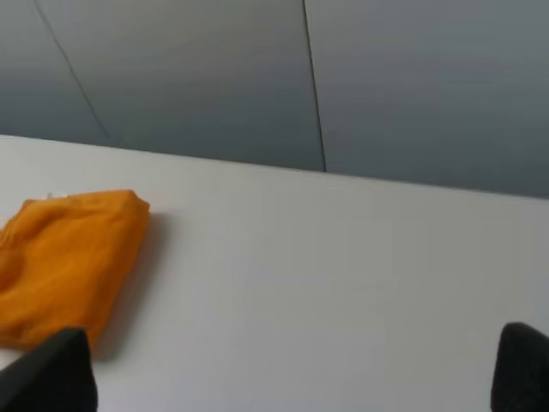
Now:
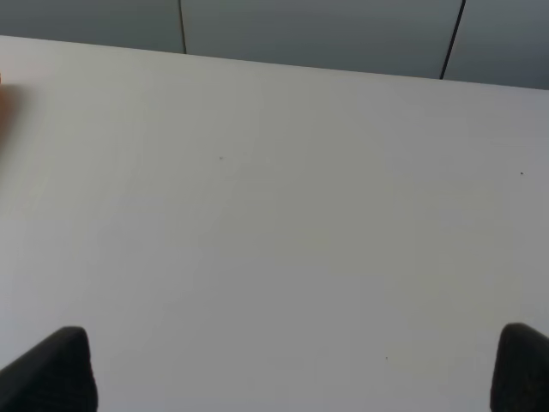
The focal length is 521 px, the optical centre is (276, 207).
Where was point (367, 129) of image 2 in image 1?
[537, 288]
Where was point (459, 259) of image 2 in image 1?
out of view
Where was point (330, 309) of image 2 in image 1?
out of view
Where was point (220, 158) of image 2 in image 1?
[364, 320]
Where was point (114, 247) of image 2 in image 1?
out of view
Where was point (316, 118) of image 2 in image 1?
[473, 269]
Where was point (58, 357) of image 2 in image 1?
on the gripper
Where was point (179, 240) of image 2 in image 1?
out of view
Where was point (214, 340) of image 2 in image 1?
out of view
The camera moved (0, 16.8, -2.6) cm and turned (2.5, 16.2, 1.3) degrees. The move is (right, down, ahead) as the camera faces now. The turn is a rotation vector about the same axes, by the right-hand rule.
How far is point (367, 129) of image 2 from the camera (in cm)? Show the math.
Match in image 1: (537, 288)
Lens distortion: small
Without the rotation = (537, 288) rotated by (-2.5, -16.2, -1.3) degrees = (375, 299)
Parallax in y = 299 - 129 = 170 px
Pixels from centre = 299 - 207 = 92 px
Depth = (focal length * move down - pixels from centre * move ahead) / parallax = (521 * 16.8 - 92 * (-2.6)) / 170 = (8752.8 - (-239.2)) / 170 = 8992 / 170 = 52.9 cm
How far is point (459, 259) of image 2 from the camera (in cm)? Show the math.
Match in image 1: out of view, so can't triangulate
Depth ~ 43.2 cm
